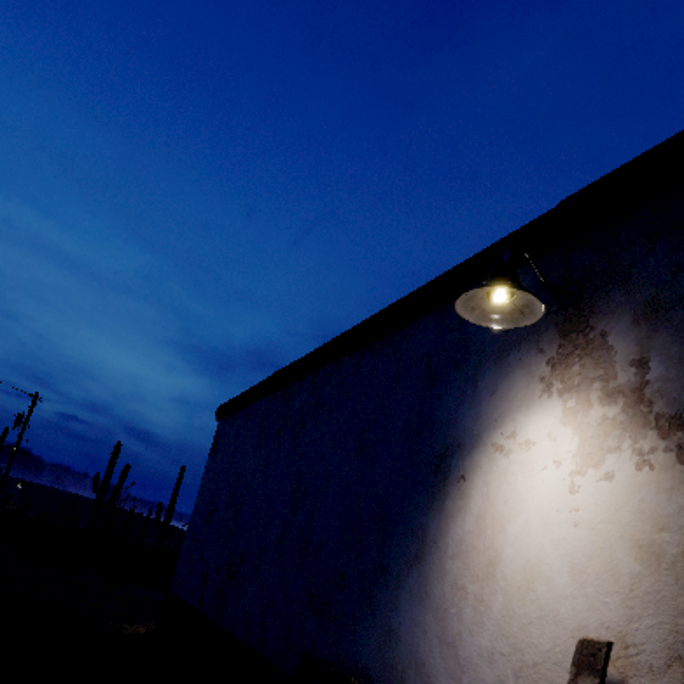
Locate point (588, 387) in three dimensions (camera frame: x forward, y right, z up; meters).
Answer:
(3.12, 1.31, -0.26)

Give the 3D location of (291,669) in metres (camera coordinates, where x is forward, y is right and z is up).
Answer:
(4.63, -0.43, -2.88)

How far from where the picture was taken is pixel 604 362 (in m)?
3.10

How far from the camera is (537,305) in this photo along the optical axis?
3148 mm

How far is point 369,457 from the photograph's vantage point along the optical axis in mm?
4857

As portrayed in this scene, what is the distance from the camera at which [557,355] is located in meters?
3.42

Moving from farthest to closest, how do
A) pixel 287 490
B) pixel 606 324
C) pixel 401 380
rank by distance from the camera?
pixel 287 490 > pixel 401 380 > pixel 606 324

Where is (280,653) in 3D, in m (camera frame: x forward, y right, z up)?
(4.89, -0.56, -2.89)

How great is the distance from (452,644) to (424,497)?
1.02 m

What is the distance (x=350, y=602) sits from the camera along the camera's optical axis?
167 inches

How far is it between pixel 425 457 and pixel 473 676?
152cm

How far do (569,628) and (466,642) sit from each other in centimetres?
70

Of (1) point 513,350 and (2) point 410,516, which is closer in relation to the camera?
(1) point 513,350

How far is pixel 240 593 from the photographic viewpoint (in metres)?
6.28

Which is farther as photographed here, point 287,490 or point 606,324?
point 287,490

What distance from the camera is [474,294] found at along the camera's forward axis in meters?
3.27

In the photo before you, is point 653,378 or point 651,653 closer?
point 651,653

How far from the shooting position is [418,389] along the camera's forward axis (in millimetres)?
4593

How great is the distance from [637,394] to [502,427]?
0.88 meters

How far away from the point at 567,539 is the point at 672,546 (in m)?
0.52

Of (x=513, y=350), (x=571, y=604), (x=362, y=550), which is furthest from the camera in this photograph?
(x=362, y=550)

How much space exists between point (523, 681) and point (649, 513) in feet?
3.37

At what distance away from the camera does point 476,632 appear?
307cm
